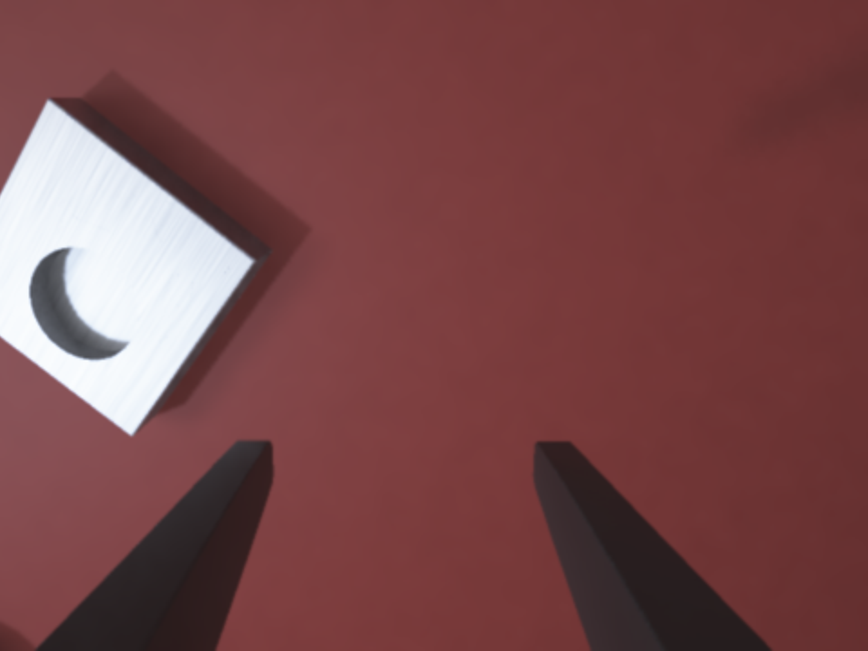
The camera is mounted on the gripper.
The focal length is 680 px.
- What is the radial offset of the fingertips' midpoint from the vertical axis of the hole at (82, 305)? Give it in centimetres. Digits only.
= 11.2
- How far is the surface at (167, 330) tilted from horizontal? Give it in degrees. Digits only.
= 0
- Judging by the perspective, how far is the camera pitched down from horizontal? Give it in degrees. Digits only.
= 71
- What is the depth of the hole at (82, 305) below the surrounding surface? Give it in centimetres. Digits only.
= 0.9
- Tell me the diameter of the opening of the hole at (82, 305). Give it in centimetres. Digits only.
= 3.7
